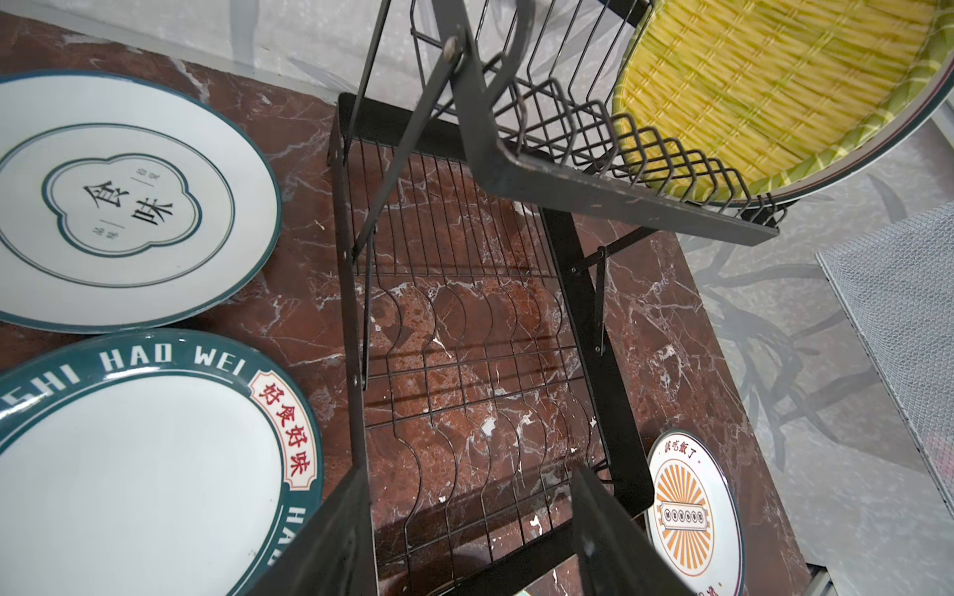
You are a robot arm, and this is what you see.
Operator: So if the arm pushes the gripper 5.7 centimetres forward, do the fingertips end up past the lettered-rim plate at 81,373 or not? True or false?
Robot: false
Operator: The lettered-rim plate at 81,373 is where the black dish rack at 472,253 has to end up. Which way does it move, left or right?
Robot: left
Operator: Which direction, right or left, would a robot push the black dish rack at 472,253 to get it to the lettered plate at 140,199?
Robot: left
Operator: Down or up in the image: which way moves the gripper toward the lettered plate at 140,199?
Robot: up
